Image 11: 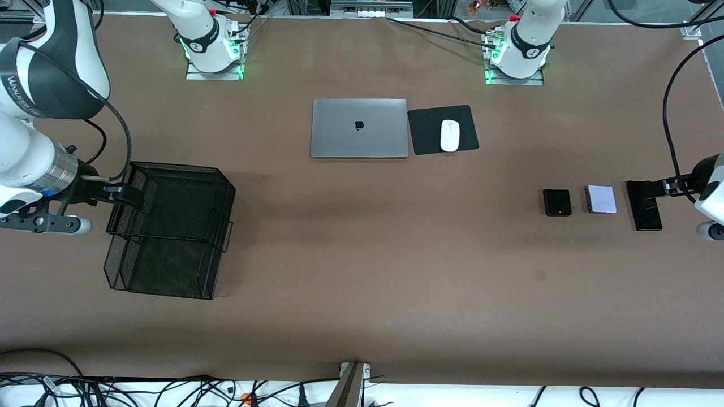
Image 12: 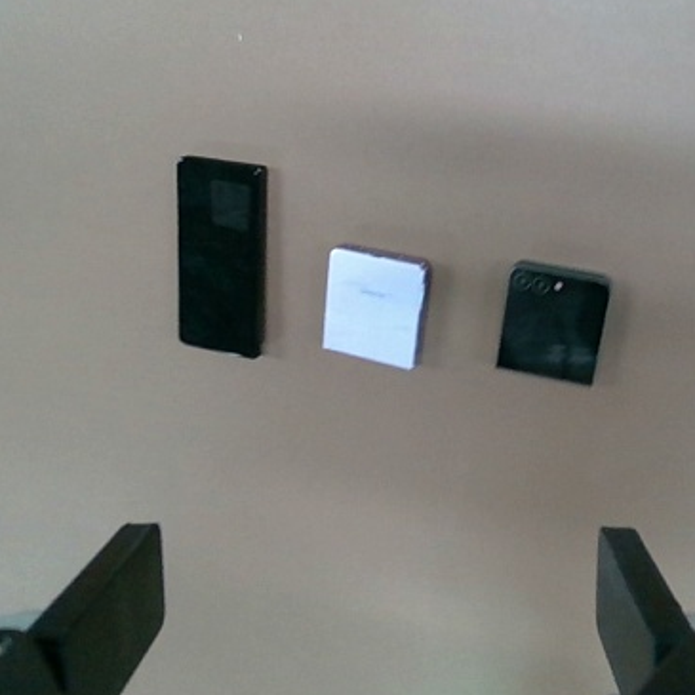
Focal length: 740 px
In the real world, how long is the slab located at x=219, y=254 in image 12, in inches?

Approximately 6.3 inches.

